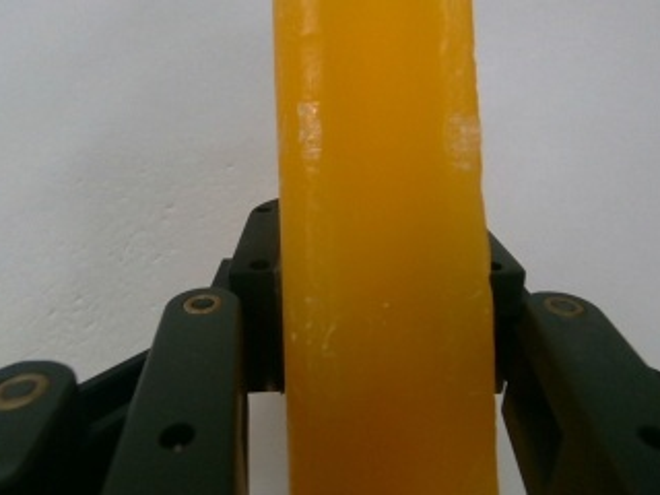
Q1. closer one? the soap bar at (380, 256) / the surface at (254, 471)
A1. The soap bar at (380, 256) is closer.

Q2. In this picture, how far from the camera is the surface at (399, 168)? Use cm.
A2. 7.4 centimetres.

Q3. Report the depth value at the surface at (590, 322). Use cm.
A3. Looks like 7.2 centimetres.

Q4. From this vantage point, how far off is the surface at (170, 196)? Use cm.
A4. Looks like 14.9 centimetres.

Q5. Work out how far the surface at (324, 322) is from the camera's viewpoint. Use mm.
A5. I'd say 73 millimetres.

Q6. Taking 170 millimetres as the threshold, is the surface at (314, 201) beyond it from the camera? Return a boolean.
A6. False

